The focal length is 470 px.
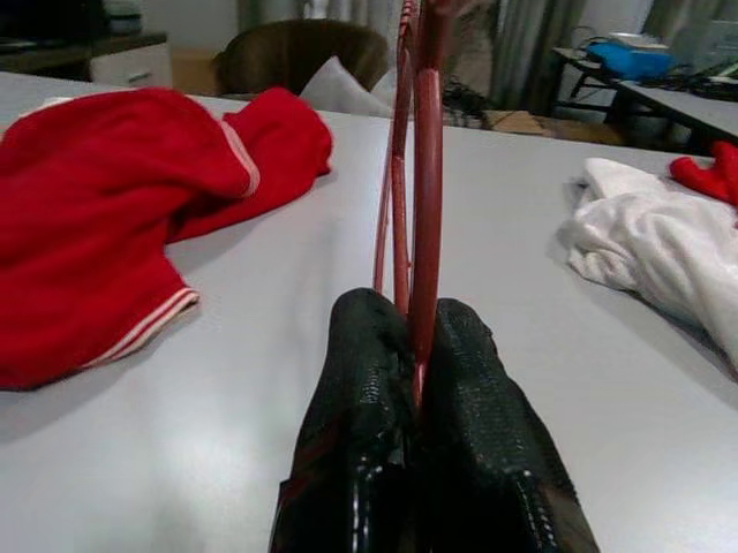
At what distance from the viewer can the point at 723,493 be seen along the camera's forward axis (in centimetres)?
21.6

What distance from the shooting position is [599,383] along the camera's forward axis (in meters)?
0.270

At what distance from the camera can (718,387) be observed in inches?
10.80

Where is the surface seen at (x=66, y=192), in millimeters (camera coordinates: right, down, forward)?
(-175, -47, 271)

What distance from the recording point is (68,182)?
27.7 centimetres

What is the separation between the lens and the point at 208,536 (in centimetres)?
17.9

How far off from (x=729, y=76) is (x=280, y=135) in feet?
4.453

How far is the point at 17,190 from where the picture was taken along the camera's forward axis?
0.262 metres

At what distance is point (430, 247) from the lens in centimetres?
7.2

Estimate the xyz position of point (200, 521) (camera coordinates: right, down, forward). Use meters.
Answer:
(-0.065, 0.097, 0.183)

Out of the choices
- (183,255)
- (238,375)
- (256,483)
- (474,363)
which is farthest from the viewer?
(183,255)

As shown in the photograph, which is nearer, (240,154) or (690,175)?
(240,154)

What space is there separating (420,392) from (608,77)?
1.621 meters

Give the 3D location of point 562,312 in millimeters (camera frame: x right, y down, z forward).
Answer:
(137, 27, 326)

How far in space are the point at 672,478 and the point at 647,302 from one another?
0.162 metres

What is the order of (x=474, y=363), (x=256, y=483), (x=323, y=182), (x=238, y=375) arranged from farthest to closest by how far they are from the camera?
(x=323, y=182), (x=238, y=375), (x=256, y=483), (x=474, y=363)

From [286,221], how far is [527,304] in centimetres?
20.8

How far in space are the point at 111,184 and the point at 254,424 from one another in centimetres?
18.3

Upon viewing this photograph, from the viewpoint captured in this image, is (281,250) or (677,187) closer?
(281,250)

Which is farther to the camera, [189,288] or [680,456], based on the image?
[189,288]

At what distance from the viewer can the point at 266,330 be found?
0.281 m

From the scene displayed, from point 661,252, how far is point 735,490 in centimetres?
16.8

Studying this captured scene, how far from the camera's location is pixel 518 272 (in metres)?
0.369
